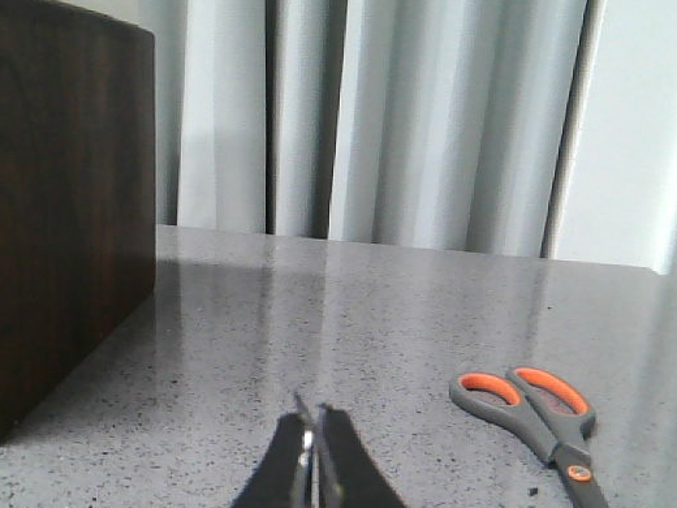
What is the separation between the fingertips and the scissors near 556,442? Answer: 25.1 centimeters
